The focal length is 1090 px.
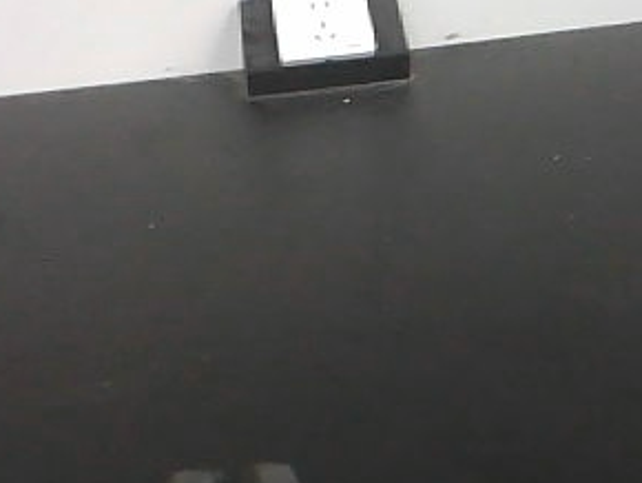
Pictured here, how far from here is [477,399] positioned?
1.749ft

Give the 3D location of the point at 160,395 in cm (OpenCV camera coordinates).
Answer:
(-8.2, 7.9, 55.2)

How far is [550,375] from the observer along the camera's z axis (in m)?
0.547

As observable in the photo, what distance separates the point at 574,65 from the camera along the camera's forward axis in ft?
3.229

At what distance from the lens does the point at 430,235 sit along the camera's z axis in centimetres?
69.7

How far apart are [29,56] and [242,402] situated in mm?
593

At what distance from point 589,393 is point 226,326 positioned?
198 mm

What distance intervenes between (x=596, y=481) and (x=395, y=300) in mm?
182

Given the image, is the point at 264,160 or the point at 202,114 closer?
the point at 264,160

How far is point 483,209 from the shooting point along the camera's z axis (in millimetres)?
726

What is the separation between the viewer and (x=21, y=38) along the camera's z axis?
1014 mm

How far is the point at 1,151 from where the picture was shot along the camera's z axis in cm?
89.6

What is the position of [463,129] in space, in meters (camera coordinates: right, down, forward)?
(0.110, -0.087, 0.861)

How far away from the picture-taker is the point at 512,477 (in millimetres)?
479

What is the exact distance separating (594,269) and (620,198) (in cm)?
10.3

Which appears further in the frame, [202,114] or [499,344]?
[202,114]

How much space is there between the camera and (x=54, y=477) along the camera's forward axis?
1.633ft

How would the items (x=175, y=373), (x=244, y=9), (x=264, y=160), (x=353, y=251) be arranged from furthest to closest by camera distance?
(x=244, y=9) > (x=264, y=160) > (x=353, y=251) > (x=175, y=373)

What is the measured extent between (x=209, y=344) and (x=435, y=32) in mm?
563

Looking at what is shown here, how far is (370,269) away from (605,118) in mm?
292

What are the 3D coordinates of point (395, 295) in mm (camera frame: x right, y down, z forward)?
(42, 31, 631)

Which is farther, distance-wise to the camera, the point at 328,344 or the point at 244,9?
the point at 244,9

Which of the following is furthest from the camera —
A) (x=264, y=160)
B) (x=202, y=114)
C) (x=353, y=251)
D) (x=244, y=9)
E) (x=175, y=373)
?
(x=244, y=9)
